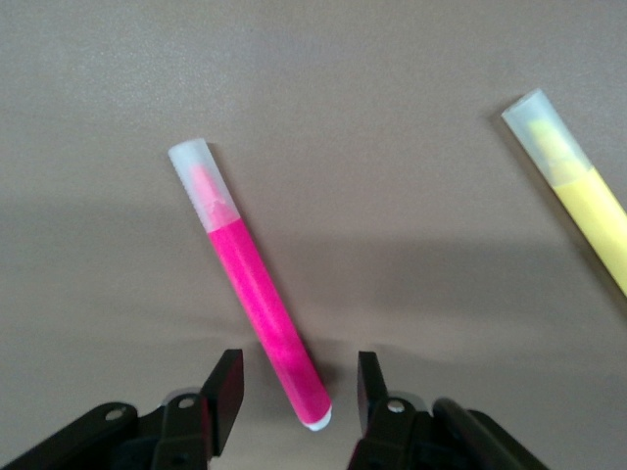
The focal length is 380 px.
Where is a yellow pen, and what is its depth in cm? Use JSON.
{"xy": [573, 185], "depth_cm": 14.1}
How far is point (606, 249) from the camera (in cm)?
14.4
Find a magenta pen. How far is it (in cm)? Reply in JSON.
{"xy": [254, 293], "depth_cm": 15.0}
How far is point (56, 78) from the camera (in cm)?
15.2
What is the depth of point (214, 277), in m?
0.162
